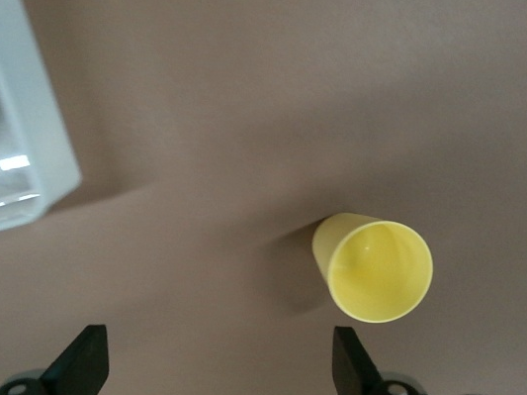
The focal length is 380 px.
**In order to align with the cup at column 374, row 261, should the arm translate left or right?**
Should be right.

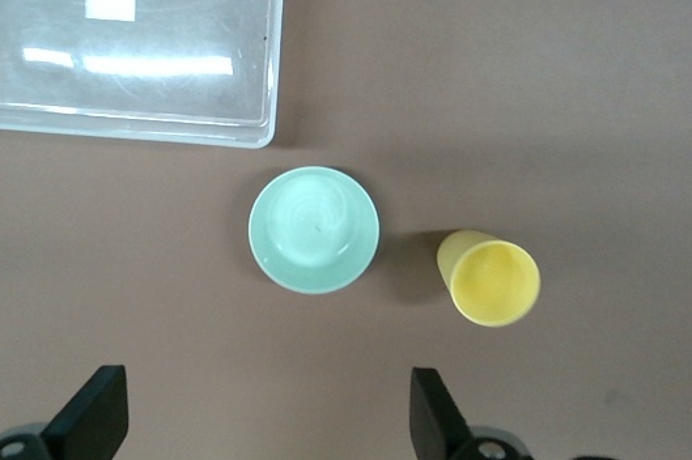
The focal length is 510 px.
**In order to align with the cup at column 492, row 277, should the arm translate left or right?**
Should be right.

